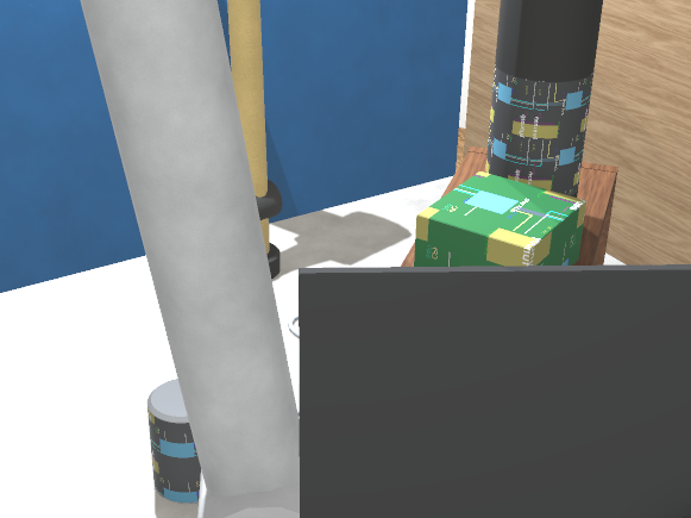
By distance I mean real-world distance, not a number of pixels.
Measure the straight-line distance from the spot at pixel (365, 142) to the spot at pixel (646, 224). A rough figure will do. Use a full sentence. From the spot at pixel (365, 142) to the spot at pixel (646, 224) it is 48 cm.
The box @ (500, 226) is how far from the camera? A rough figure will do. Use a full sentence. The distance from the camera to the box @ (500, 226) is 91 cm.
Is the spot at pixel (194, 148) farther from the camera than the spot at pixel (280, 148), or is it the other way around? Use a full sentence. Of the spot at pixel (194, 148) and the spot at pixel (280, 148), the camera is farther from the spot at pixel (280, 148).
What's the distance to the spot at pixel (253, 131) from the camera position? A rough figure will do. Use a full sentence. Looking through the camera, the spot at pixel (253, 131) is about 142 cm away.
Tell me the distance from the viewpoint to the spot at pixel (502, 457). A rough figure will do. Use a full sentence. The camera's distance to the spot at pixel (502, 457) comes out to 67 cm.
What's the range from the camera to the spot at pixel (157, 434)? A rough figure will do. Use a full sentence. The spot at pixel (157, 434) is at a depth of 108 cm.
